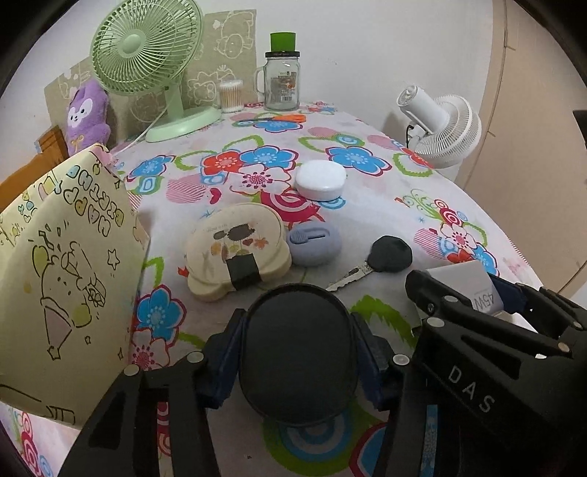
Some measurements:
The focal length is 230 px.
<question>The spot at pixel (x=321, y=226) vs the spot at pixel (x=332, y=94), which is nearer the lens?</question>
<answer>The spot at pixel (x=321, y=226) is the nearer one.</answer>
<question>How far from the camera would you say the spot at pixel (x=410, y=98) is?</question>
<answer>It's roughly 463 millimetres from the lens.</answer>
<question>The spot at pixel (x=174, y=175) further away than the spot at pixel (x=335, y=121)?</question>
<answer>No</answer>
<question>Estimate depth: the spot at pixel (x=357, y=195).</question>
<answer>It's roughly 206 millimetres from the lens.</answer>
